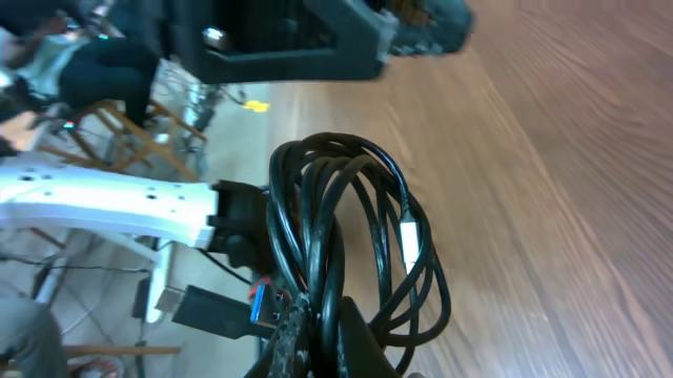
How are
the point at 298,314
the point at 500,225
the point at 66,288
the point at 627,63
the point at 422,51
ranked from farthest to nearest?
the point at 66,288 > the point at 627,63 > the point at 500,225 > the point at 422,51 > the point at 298,314

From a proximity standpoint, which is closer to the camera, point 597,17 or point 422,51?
point 422,51

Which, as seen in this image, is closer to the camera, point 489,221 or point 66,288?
point 489,221

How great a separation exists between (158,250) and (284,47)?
6.540ft

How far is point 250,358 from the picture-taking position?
4.183 ft

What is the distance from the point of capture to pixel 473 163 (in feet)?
1.610

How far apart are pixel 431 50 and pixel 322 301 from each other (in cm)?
10.6

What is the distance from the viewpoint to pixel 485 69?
581 millimetres

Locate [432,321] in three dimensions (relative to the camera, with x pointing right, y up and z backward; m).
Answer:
(0.115, -0.157, -0.397)

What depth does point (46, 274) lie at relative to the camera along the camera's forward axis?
2108mm

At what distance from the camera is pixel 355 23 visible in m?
0.093

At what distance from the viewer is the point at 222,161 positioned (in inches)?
84.35

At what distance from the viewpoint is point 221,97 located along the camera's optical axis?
8.595ft

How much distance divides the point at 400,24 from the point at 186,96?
2.978 m

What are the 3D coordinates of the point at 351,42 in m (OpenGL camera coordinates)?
(0.005, 0.041, -0.097)

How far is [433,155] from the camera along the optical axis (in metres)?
0.525

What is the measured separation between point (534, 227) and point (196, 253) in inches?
64.94

